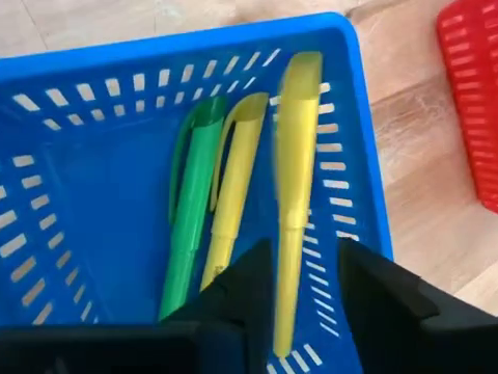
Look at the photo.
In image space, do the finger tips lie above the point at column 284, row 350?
yes
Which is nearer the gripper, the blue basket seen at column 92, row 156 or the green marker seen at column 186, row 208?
the green marker
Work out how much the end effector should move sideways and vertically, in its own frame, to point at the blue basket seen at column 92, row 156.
8.2 cm left, 2.2 cm up
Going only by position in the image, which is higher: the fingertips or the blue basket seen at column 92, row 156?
the blue basket seen at column 92, row 156
